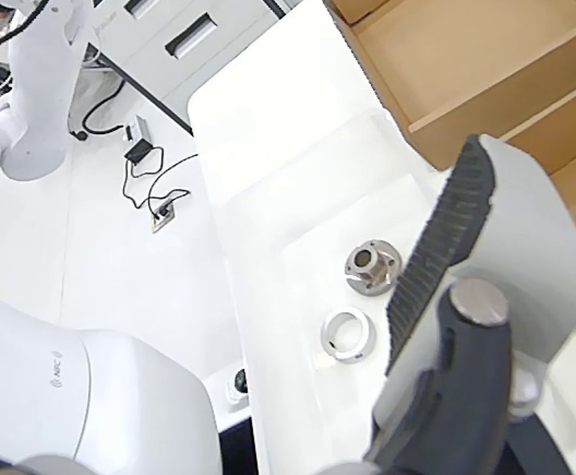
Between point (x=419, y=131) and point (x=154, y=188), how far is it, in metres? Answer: roughly 2.110 m
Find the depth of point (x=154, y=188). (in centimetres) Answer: roughly 244.9 cm
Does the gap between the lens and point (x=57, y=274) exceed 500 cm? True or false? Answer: false
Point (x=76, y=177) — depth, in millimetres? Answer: roughly 3084 mm
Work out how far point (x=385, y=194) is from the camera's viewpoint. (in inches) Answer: roughly 22.5 in
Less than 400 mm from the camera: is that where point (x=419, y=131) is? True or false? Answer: false
